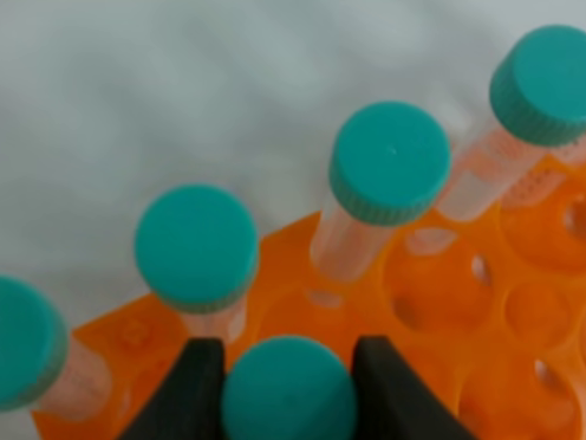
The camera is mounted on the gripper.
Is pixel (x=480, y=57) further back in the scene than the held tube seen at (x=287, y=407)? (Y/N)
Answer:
Y
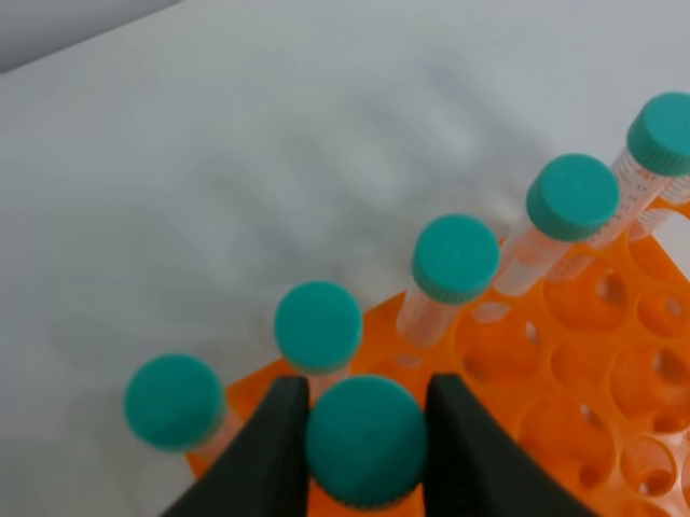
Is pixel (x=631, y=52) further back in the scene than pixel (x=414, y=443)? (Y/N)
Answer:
Y
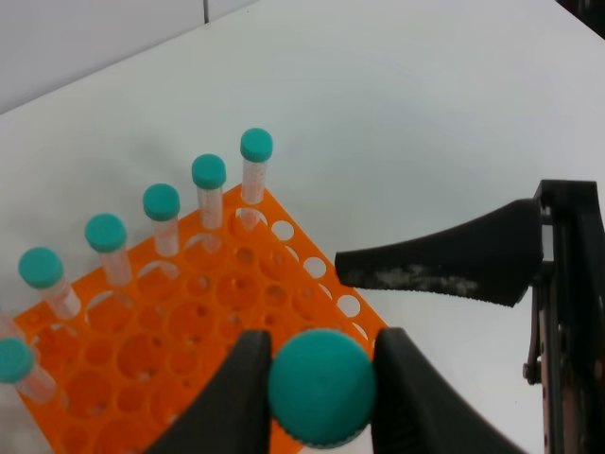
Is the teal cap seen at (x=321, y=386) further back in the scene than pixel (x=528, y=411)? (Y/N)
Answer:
N
